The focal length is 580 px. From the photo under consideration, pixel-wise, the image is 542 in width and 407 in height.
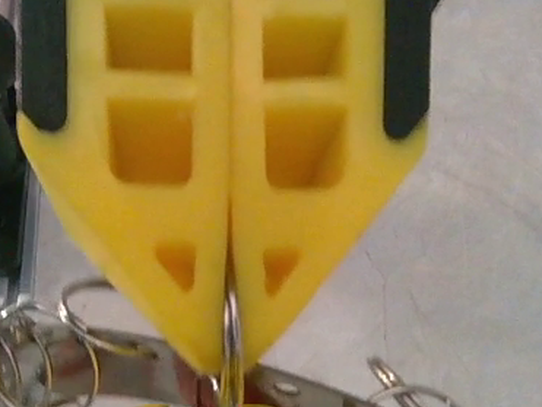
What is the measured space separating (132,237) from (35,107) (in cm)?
1.9

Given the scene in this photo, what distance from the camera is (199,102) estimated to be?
0.067 metres

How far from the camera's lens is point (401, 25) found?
72 millimetres

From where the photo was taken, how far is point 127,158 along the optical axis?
0.235 feet

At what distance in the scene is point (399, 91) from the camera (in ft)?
0.236

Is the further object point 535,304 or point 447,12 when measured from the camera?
point 447,12

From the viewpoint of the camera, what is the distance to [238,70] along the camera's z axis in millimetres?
68

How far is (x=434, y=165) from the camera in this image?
1.523 ft

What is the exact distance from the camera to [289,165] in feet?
0.254

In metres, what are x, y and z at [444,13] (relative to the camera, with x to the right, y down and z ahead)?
(0.172, -0.190, 0.607)

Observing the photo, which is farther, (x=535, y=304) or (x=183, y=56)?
(x=535, y=304)

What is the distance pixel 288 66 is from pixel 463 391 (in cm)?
31.7

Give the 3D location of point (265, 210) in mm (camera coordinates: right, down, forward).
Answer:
(-1, 1, 69)

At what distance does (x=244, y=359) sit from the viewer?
7.2cm

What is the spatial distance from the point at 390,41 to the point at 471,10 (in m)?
0.597

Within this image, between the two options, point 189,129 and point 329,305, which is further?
point 329,305

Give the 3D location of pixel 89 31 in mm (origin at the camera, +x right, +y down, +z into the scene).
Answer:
(-21, -20, 65)

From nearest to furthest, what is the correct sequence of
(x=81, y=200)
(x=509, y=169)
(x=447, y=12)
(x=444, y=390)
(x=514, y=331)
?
(x=81, y=200) < (x=444, y=390) < (x=514, y=331) < (x=509, y=169) < (x=447, y=12)

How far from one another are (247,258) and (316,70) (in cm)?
2.6

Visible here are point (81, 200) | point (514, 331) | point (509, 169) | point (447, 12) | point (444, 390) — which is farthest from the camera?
point (447, 12)

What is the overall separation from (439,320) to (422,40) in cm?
32.8

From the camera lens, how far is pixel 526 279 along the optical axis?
0.399 m

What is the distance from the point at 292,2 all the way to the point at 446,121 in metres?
0.454
